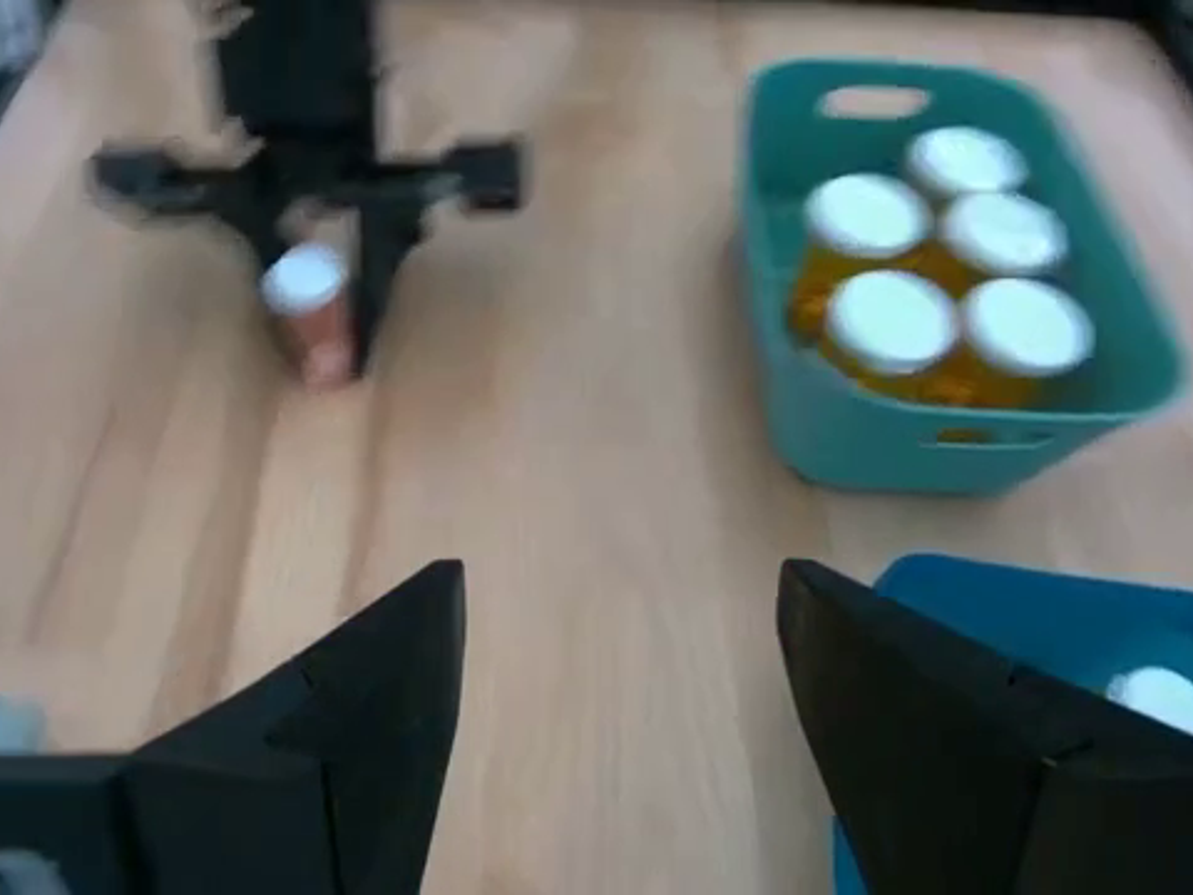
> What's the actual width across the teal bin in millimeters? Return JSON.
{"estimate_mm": 149}
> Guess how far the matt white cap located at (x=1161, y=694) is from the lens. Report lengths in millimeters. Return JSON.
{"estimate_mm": 238}
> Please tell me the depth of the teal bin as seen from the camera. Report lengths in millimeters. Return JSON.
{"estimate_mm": 303}
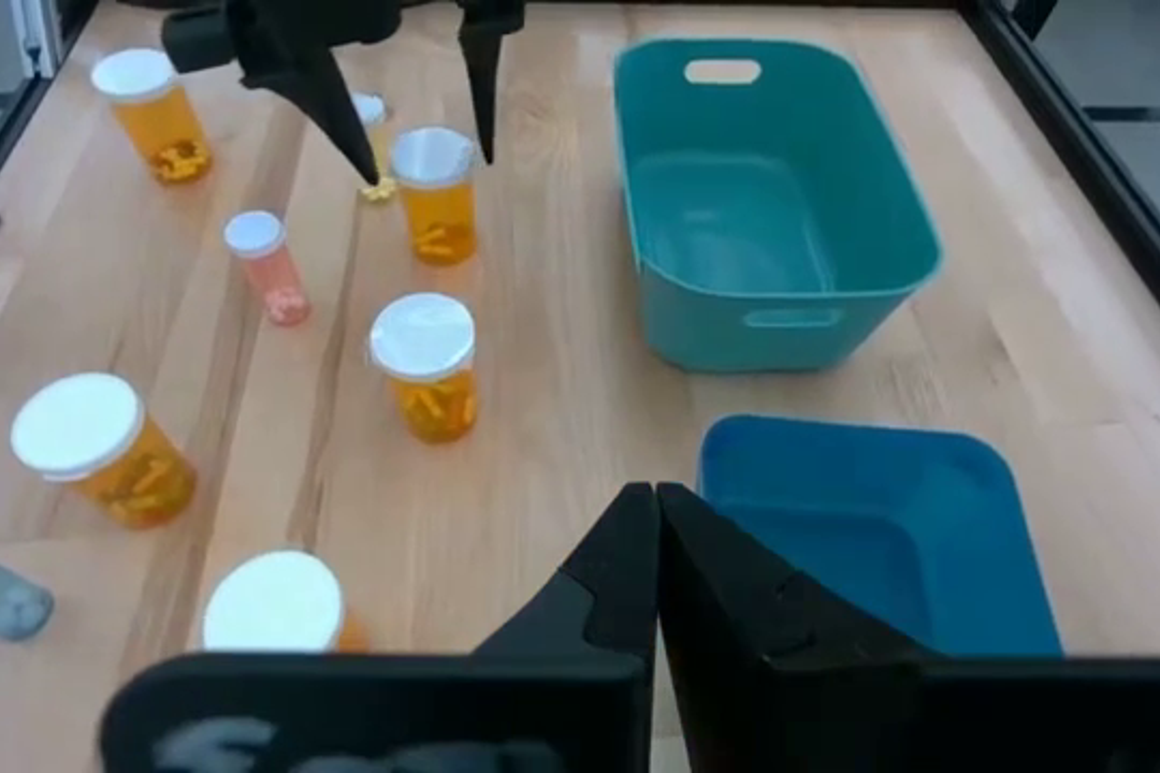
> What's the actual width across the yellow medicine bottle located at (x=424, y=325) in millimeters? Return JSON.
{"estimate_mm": 38}
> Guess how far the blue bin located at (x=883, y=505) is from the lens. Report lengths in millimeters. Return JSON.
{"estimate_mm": 326}
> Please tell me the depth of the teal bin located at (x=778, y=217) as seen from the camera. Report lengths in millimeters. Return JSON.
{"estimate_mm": 442}
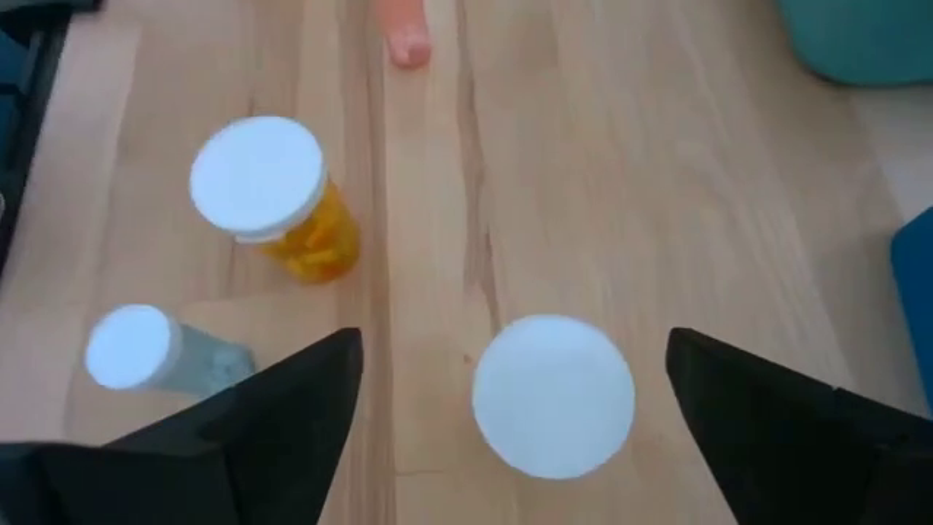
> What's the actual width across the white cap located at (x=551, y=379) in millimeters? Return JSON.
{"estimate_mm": 43}
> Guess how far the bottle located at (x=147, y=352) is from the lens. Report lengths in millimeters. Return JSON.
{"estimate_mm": 142}
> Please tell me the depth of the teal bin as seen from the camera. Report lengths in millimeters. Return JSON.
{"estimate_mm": 202}
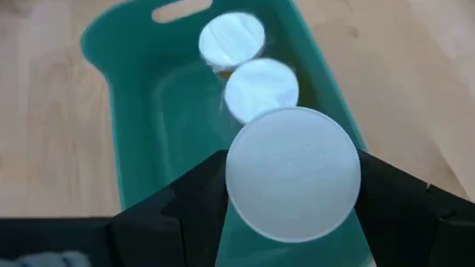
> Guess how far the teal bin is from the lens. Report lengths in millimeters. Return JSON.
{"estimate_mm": 239}
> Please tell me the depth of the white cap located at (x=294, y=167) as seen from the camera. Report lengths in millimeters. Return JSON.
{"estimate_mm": 90}
